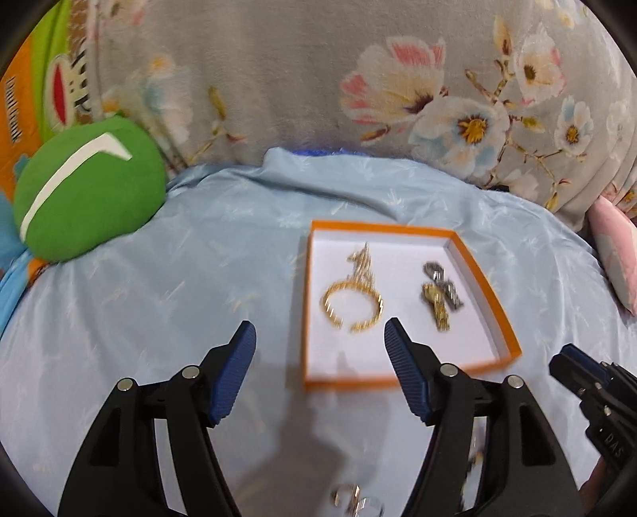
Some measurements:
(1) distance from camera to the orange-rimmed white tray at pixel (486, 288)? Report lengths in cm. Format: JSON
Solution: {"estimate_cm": 23.5}
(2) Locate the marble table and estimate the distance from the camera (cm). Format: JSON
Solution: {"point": null, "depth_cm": null}
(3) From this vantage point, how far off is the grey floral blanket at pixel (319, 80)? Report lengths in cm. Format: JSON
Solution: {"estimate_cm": 32.5}
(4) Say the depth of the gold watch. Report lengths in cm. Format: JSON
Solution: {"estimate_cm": 23.6}
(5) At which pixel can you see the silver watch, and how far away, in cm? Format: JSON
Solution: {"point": [444, 284], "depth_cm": 26.0}
